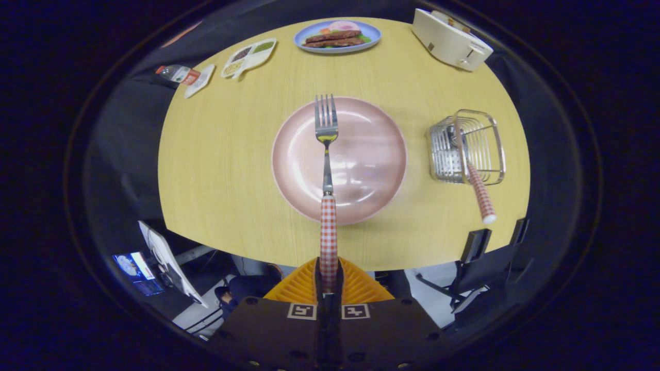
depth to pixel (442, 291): 0.552 m
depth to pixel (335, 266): 0.115 m
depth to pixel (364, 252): 0.253 m
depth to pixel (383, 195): 0.231 m
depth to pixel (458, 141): 0.135 m
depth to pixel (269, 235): 0.271 m
